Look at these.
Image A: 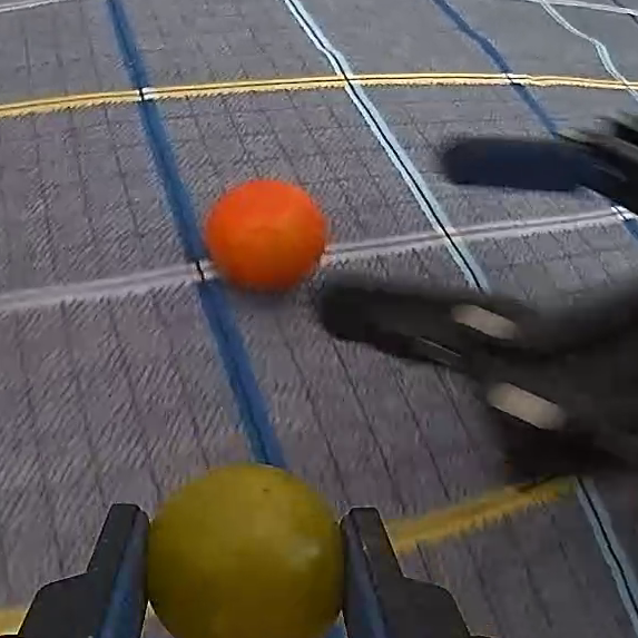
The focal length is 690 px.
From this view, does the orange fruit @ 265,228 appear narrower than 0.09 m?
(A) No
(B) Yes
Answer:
(B)
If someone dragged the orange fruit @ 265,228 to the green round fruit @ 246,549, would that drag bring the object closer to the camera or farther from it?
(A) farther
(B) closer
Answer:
(B)
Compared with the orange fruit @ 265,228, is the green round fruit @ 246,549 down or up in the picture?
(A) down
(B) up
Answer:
(A)
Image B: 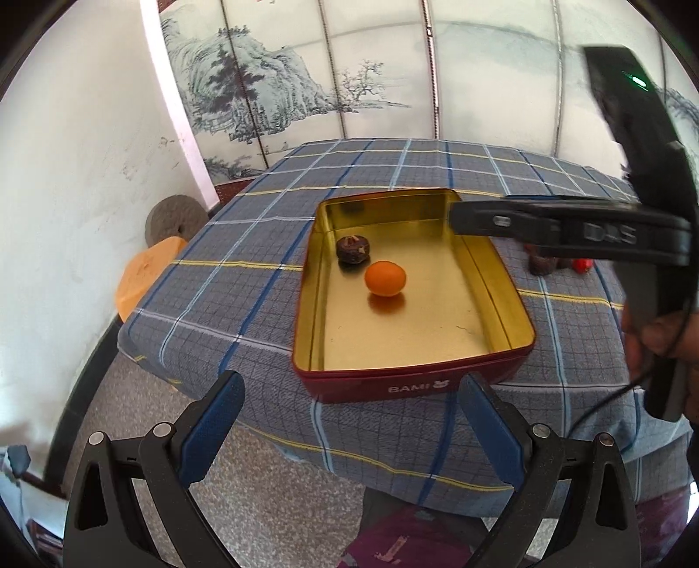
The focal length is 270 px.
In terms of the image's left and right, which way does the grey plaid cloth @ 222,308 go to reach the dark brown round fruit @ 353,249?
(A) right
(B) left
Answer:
(A)
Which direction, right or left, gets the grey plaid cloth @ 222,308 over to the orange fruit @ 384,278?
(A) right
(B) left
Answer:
(A)
